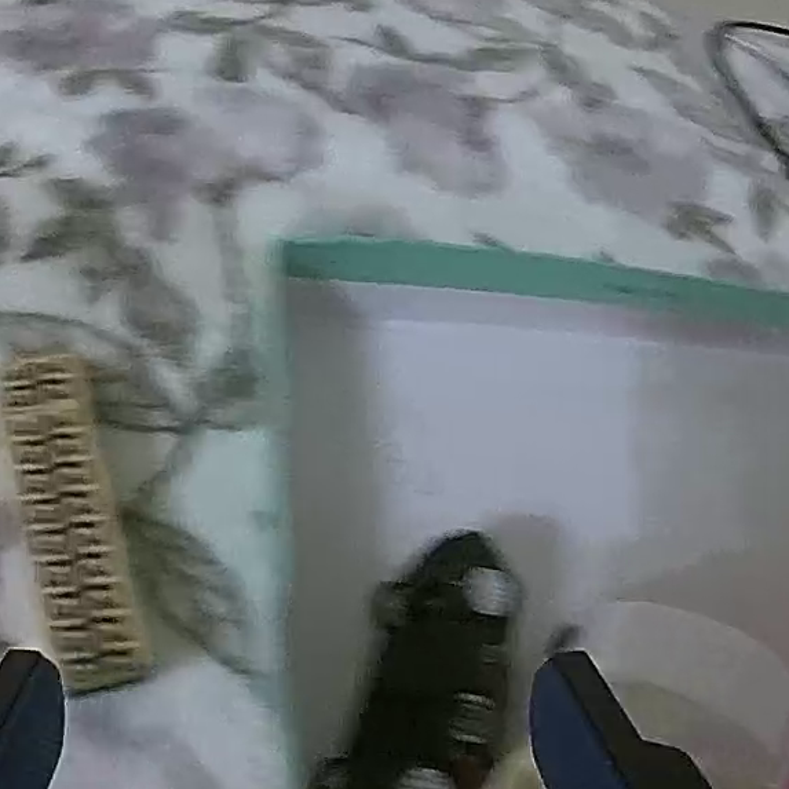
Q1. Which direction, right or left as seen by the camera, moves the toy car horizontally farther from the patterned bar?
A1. right

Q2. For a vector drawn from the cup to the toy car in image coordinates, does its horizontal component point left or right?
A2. left

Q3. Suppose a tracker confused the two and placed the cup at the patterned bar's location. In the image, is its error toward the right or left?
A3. left

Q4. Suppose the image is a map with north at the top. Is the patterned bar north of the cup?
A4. yes

